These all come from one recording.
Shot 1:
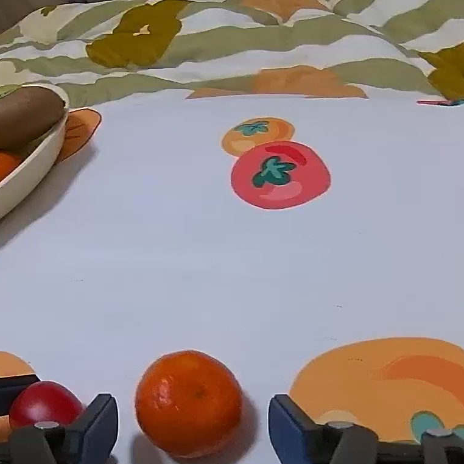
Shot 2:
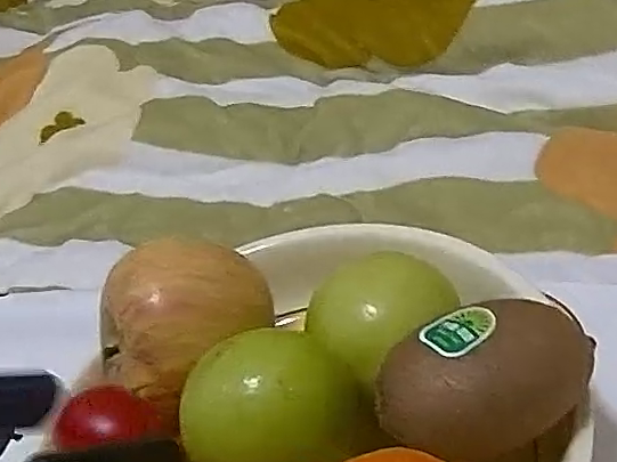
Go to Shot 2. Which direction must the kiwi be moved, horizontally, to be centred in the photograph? left
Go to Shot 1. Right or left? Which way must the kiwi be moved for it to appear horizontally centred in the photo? right
